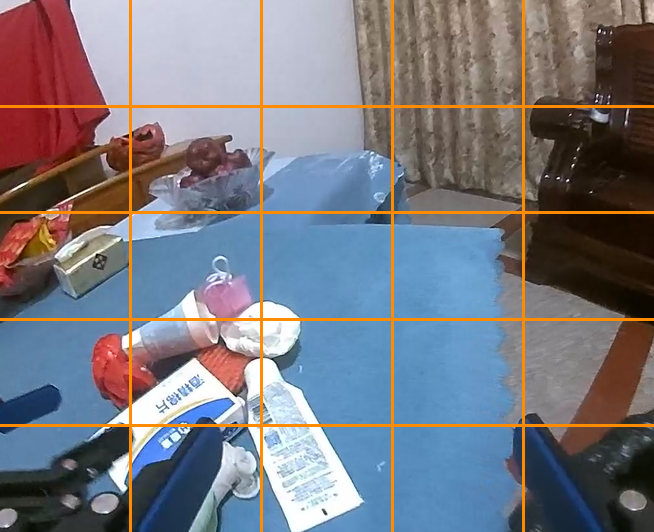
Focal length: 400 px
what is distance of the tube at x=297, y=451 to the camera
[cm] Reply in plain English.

Maybe 23.7 cm.

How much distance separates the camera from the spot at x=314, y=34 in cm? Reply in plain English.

I'd say 215.6 cm.

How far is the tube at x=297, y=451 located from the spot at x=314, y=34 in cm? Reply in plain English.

246.4 cm

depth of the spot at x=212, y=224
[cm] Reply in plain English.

The depth is 71.9 cm.

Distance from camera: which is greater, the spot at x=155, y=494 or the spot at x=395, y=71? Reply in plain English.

I'd go with the spot at x=395, y=71.

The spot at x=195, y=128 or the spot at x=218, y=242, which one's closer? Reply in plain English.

Pretty sure it's the spot at x=218, y=242.

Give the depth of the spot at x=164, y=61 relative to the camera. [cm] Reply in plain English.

160.7 cm, roughly.

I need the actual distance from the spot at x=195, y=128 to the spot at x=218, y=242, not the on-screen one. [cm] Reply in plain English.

Looks like 146.6 cm.

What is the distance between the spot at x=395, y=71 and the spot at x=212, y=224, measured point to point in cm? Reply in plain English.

Best guess: 202.7 cm.

